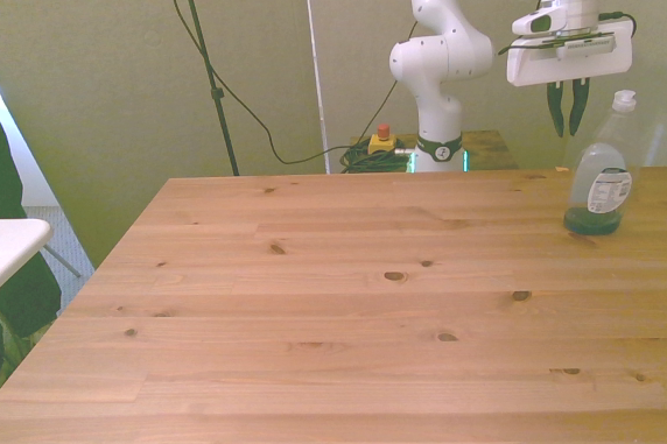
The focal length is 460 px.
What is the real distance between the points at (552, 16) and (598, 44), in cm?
9.9
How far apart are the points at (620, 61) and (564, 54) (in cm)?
9.3
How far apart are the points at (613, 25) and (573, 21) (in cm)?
8.1
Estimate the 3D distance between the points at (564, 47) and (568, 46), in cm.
0.6
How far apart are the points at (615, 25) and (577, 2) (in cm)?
8.7
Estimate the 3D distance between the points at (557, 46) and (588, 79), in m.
0.080
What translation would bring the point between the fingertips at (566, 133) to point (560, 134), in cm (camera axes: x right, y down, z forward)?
-1.5, 0.4, -1.0
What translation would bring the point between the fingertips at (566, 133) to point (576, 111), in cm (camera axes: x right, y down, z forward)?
0.7, -3.4, -2.6
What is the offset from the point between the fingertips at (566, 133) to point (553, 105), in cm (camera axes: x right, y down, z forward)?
-3.2, -4.4, -2.5
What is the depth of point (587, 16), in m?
0.692
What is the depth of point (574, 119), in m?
0.788
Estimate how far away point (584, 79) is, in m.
0.758
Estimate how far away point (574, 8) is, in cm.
68.9
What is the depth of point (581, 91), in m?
0.766
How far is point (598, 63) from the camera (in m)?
0.742
